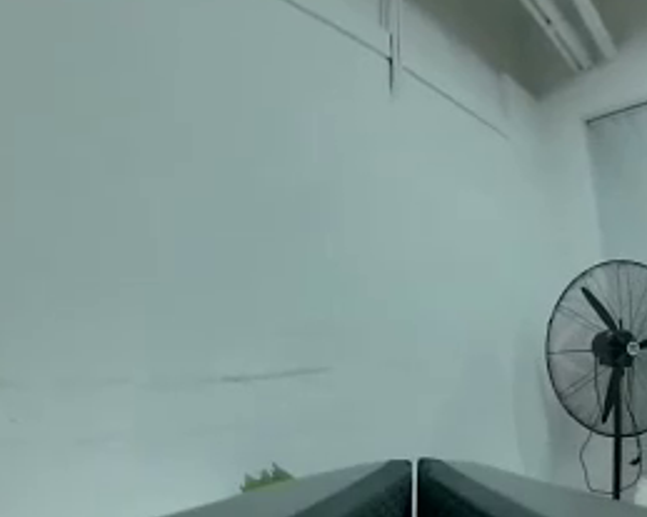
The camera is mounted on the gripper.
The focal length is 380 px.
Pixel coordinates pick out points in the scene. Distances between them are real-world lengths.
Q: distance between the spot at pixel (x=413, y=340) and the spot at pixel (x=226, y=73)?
95.5 cm.
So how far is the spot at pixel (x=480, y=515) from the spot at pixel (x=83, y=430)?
84.1 cm.
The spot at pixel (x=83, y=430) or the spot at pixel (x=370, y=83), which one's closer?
The spot at pixel (x=83, y=430).
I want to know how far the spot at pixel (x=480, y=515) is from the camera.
6.9 cm.
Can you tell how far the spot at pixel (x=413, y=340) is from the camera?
117.3 cm.
